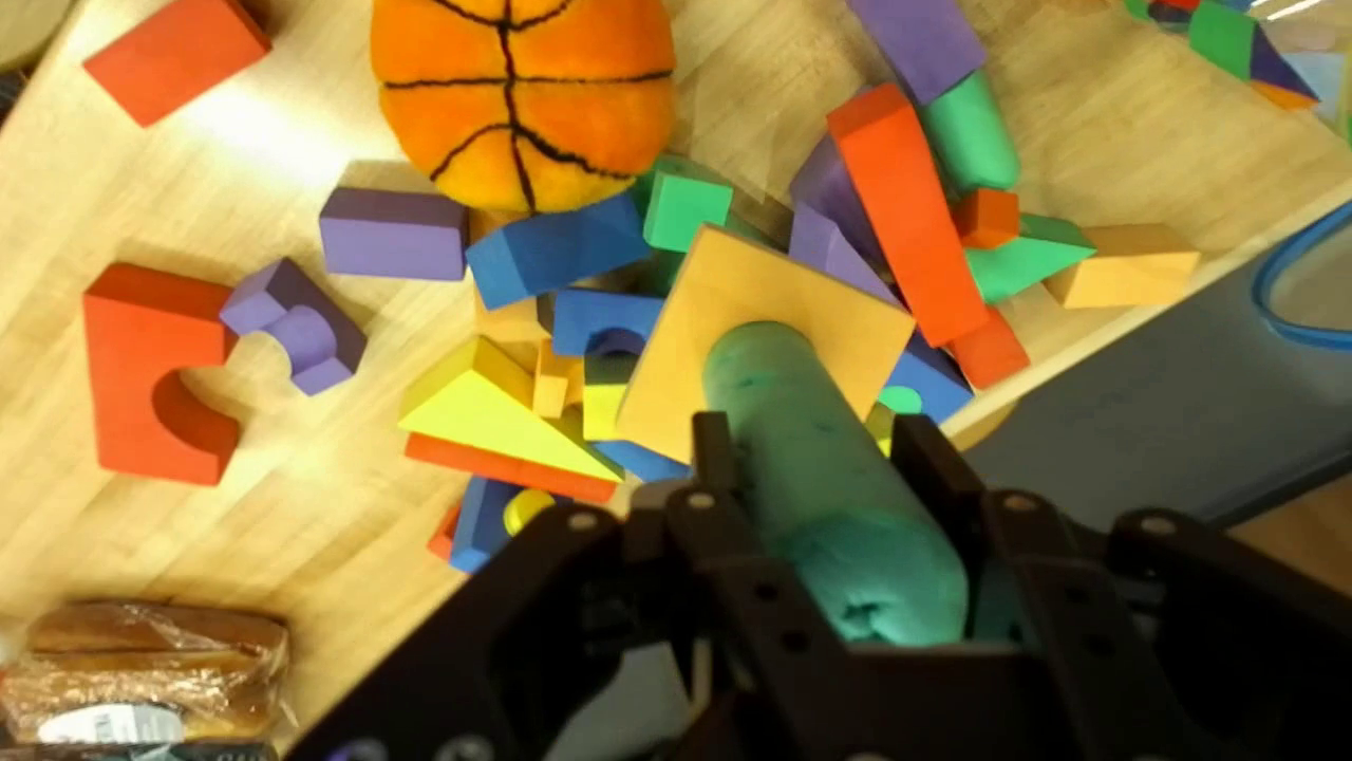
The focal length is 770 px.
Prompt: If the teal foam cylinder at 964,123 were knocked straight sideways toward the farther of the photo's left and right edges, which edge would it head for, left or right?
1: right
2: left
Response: 2

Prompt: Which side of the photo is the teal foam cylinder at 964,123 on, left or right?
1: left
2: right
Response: 2

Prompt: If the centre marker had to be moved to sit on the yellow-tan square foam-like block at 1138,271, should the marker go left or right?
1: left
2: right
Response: 2

